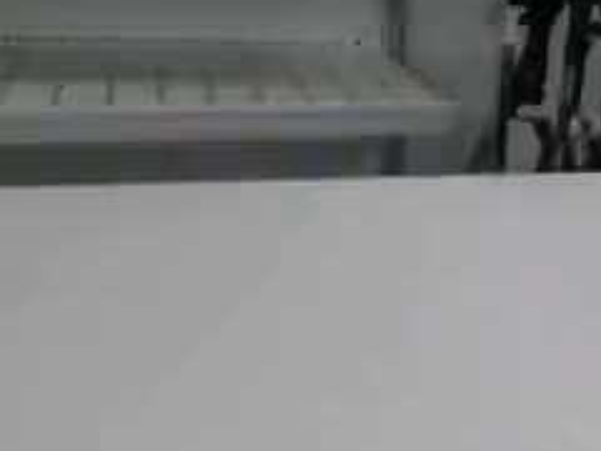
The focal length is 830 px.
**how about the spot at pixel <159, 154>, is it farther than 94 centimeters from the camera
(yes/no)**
Yes.

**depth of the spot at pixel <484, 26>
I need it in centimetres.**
98.5

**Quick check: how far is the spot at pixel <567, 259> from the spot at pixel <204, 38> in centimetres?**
97.7

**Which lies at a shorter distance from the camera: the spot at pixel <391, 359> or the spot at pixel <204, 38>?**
spot at pixel <391, 359>

